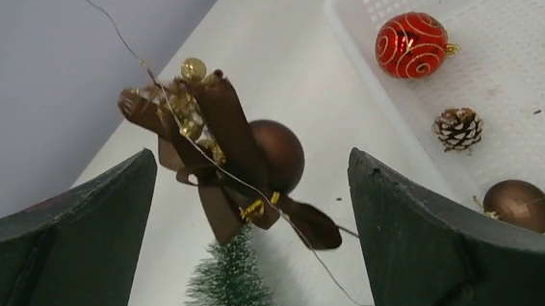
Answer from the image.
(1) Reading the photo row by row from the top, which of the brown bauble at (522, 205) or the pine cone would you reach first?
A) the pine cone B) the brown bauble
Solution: A
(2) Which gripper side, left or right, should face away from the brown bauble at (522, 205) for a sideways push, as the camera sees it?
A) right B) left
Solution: B
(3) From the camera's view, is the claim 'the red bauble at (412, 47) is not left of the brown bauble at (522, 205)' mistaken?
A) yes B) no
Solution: A
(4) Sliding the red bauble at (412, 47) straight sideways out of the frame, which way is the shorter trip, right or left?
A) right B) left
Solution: A
